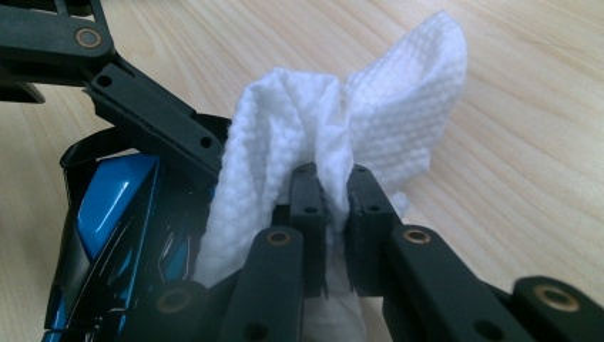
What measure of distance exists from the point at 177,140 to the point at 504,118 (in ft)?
0.422

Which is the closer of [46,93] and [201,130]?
[201,130]

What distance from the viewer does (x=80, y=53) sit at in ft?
0.235

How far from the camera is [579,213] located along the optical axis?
4.33 inches

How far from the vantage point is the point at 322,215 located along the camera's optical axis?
6.5 centimetres

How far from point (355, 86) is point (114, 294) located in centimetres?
9.0

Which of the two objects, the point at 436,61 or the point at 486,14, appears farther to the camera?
the point at 486,14

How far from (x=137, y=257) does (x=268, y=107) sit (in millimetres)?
55

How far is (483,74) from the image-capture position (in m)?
0.141

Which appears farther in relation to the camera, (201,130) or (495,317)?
(201,130)

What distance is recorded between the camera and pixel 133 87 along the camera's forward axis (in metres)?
0.077

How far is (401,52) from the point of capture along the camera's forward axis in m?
0.102

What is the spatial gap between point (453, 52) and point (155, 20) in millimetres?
167

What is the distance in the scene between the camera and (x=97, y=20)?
77 millimetres

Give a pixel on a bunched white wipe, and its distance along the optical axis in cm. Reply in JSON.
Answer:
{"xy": [369, 121], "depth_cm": 8.9}

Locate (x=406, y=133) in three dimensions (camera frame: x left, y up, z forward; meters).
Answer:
(-0.031, 0.011, 0.092)

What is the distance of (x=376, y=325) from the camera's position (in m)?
0.095

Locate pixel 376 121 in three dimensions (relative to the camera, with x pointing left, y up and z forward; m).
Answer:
(-0.022, 0.014, 0.089)
